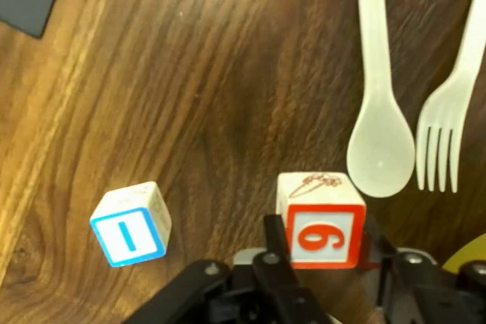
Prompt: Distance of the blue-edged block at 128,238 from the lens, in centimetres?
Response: 19.6 cm.

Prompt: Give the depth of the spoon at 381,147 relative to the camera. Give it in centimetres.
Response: 21.2 cm.

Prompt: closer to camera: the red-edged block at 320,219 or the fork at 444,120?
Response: The red-edged block.

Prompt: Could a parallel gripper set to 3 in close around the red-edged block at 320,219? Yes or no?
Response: Yes.

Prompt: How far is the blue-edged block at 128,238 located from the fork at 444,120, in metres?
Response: 0.174 m.

